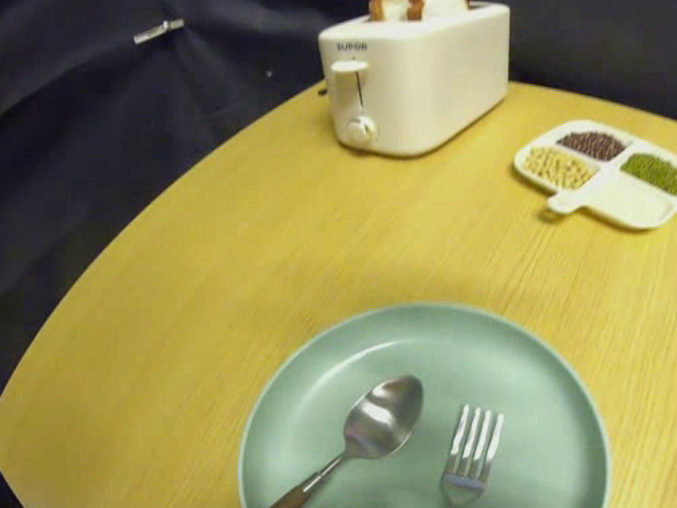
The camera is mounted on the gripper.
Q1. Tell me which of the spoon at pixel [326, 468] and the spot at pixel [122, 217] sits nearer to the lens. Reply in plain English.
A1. It's the spoon at pixel [326, 468].

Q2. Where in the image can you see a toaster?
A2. [416, 77]

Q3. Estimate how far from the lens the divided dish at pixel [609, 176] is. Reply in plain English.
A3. Close to 34 centimetres.

